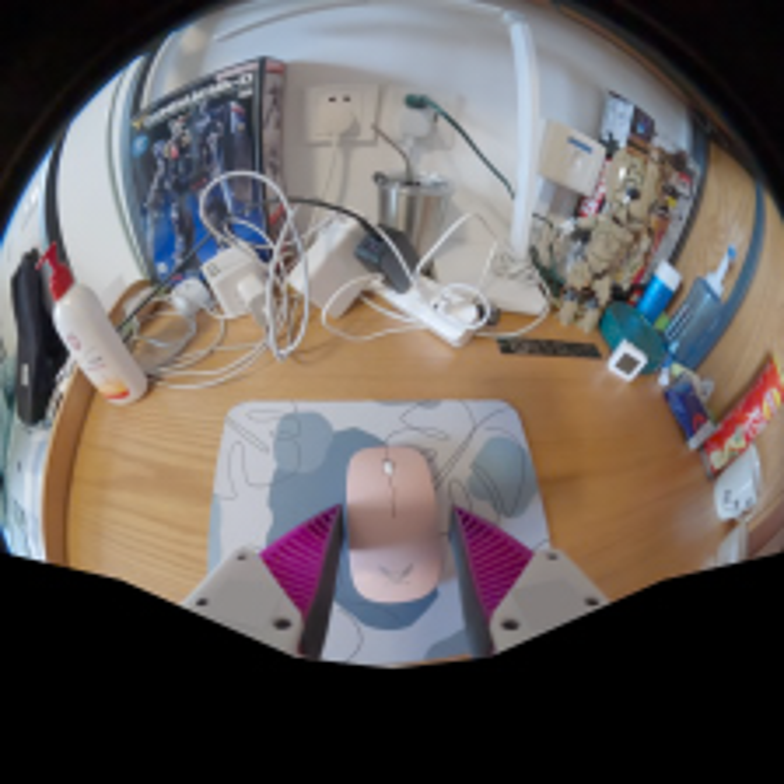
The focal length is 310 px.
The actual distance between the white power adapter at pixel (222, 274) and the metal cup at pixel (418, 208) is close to 21.9cm.
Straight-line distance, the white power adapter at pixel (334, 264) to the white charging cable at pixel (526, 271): 25.4cm.
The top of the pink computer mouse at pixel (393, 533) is 3.4cm above the table.
